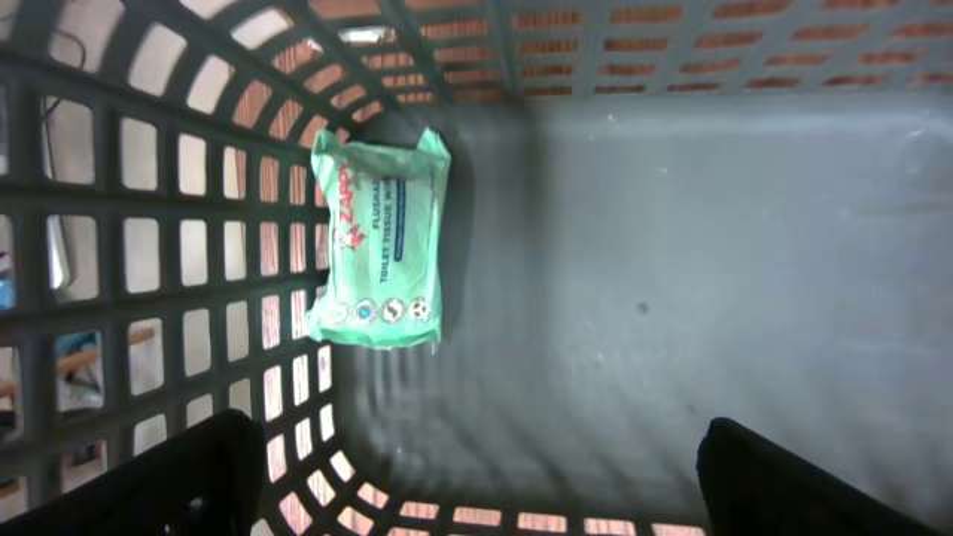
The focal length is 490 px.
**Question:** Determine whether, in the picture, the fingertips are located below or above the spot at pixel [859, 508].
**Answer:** above

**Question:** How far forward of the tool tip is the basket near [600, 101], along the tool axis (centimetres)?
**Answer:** 20 cm

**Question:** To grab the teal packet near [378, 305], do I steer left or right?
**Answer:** left

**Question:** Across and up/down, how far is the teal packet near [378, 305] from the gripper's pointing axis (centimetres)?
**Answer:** 5 cm to the left, 5 cm down

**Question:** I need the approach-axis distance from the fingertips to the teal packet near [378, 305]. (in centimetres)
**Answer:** 14 cm

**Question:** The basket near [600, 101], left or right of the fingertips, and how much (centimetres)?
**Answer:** 6 cm to the right

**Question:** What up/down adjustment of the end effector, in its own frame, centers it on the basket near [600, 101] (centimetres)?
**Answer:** 4 cm up

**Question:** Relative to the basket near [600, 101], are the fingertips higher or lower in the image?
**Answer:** lower

